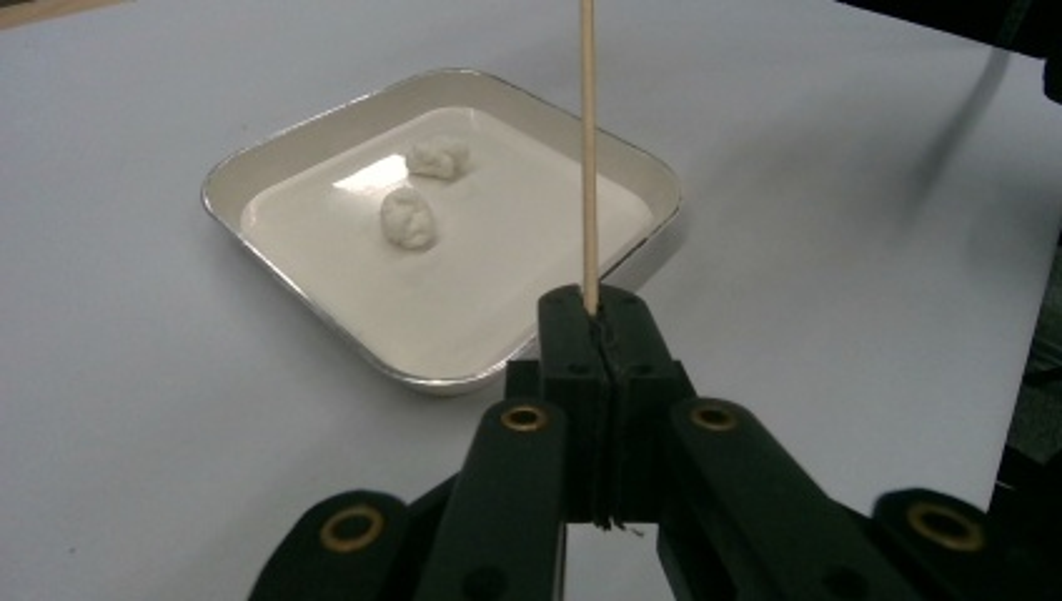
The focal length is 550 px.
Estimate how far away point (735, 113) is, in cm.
30.4
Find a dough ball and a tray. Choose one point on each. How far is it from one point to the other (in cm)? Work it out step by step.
Dough ball: at (407, 219), depth: about 20.6 cm
Tray: at (432, 306), depth: about 19.6 cm
Gap in the image plane: about 3.5 cm
Depth gap = 20.6 - 19.6 = 1.0 cm
Total distance = sqrt(gap in the image plane^2 + depth gap^2) = sqrt(3.5^2 + 1.0^2) = 3.6 cm
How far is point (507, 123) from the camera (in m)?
0.276
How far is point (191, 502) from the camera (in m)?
0.147
